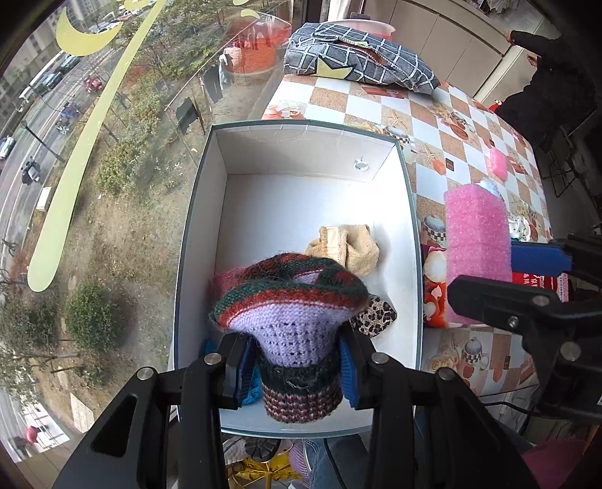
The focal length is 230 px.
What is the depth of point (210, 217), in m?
0.23
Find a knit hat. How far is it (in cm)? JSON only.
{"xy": [293, 301], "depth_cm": 7.7}
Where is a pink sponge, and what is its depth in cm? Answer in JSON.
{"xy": [477, 231], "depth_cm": 8.3}
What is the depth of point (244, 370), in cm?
7.5
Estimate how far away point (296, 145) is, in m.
0.24
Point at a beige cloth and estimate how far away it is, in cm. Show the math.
Location: (350, 245)
Edge pixels: (319, 232), (378, 257)
Size in pixels = √((378 - 319)² + (257 - 232)²) = 64 px
Actual size ≈ 6.8 cm
Depth = focal length · actual size / size in pixels = 230 · 6.8 / 64 = 24.4 cm
